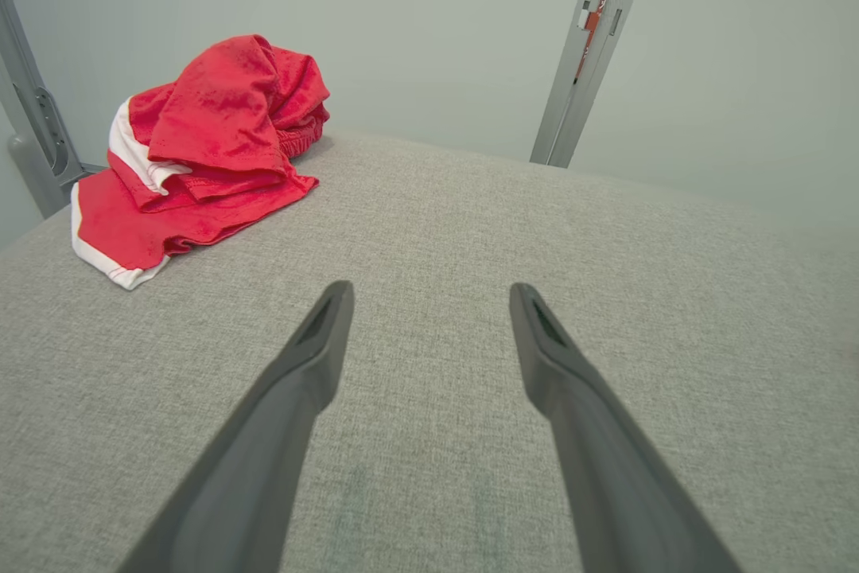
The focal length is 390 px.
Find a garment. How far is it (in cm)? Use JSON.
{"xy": [209, 132], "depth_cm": 28.9}
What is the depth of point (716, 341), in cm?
22.2
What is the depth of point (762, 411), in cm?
19.0
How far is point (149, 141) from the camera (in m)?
0.29
